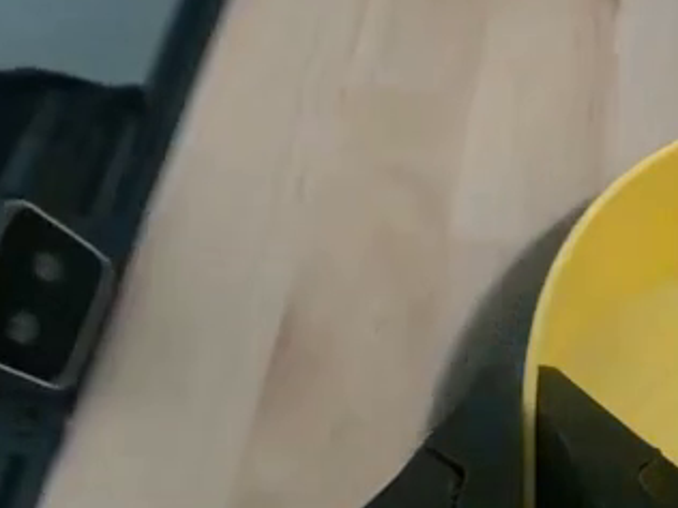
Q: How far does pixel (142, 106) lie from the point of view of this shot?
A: 269 mm.
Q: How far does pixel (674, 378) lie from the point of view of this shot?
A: 132 mm.
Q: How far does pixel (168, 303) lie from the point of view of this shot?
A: 234 mm.
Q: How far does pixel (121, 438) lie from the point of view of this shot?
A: 219 mm.
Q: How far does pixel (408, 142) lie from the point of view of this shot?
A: 237 mm.
